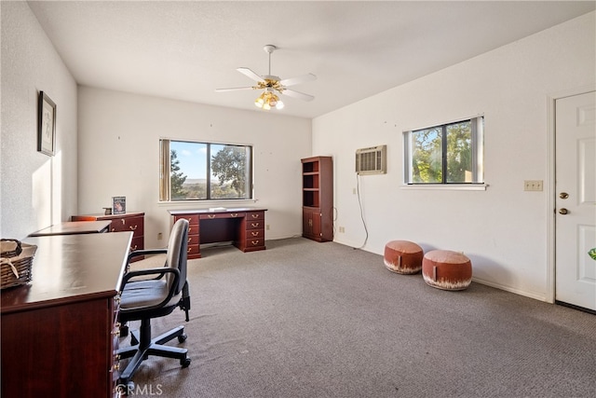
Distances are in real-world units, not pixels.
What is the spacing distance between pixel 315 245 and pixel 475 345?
11.6 feet

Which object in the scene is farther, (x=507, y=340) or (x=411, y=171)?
(x=411, y=171)

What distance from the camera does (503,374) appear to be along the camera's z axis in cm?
170

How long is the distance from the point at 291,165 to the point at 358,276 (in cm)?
334

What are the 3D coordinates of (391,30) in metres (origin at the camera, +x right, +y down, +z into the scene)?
(0.95, -1.72, 2.77)

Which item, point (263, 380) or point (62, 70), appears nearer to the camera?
point (263, 380)

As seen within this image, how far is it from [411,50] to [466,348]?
10.1ft

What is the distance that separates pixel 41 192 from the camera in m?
2.76

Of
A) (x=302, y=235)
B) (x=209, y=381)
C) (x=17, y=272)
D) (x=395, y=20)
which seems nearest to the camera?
(x=17, y=272)

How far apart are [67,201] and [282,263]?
3119mm

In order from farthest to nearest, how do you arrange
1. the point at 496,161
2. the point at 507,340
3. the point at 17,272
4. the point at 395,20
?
the point at 496,161 > the point at 395,20 > the point at 507,340 > the point at 17,272

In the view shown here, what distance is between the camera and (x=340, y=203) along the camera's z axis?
18.6ft

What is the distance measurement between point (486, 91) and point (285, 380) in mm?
3696

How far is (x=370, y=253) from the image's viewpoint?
15.9 feet

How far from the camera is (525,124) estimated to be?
2.91 meters

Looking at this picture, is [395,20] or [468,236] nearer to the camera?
[395,20]

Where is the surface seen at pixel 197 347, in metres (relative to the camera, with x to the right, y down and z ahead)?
(-0.74, 1.10, 2.02)

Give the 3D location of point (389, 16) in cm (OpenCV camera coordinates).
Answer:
(86, -171, 254)

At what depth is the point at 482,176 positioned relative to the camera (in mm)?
3412

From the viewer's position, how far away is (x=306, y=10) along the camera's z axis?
246 cm

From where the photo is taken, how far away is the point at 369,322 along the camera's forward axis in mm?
2361

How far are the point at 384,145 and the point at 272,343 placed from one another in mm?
3616

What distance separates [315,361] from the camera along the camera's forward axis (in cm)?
185
